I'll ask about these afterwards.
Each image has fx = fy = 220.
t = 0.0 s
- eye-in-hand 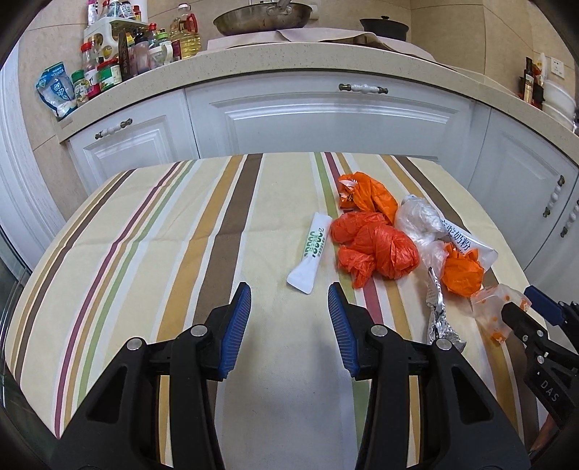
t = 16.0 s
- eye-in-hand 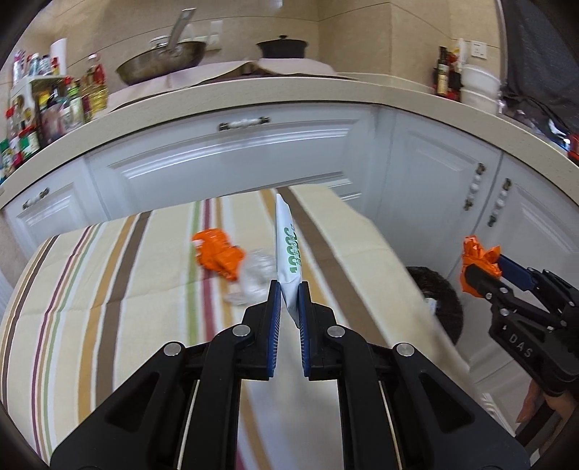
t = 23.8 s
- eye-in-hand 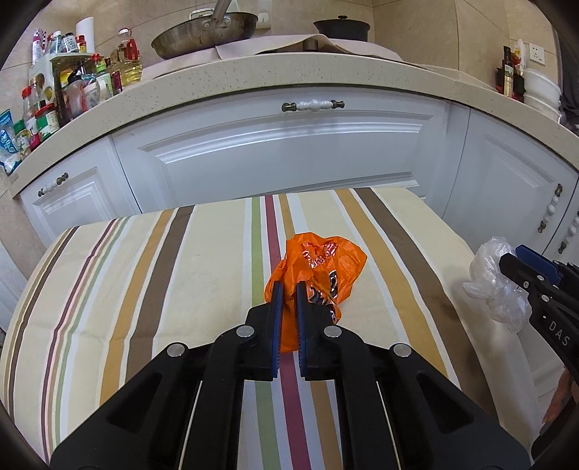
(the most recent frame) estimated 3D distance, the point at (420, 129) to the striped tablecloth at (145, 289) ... 63.7 cm
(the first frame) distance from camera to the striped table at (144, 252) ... 22.5 cm
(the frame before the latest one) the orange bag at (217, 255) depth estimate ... 23.6 cm
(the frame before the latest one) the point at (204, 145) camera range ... 45.1 cm
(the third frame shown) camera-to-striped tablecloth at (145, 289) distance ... 21.0 cm
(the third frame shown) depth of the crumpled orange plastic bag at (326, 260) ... 14.6 cm
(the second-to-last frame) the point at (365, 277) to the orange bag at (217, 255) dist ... 17.2 cm
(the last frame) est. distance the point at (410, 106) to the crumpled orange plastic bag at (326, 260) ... 47.7 cm
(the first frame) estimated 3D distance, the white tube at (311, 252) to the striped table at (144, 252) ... 19.3 cm
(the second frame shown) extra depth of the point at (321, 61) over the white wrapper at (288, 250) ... 73.6 cm
